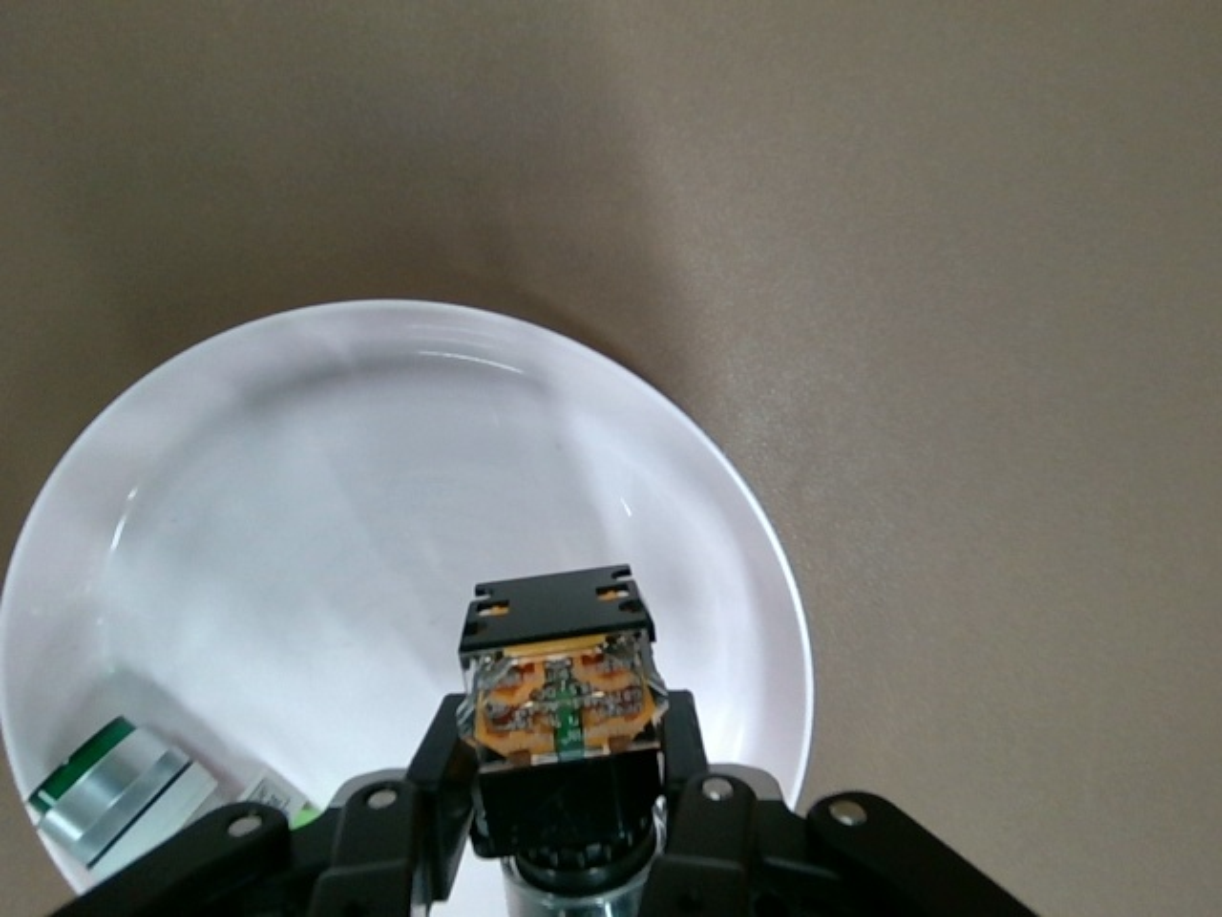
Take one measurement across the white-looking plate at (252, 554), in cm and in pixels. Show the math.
Physical size ~ 16.8 cm
Edges: (16, 552), (781, 552)
Apparent size = 781 - 16 = 765 px
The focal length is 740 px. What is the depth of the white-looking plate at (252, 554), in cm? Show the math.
Distance = focal length * physical size / apparent size = 740 * 16.8 / 765 = 16.3 cm
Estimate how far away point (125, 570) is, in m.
0.176
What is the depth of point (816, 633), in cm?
18.7
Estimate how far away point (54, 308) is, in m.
0.169
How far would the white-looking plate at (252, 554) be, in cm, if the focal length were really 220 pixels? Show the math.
Distance = focal length * physical size / apparent size = 220 * 16.8 / 765 = 4.8 cm
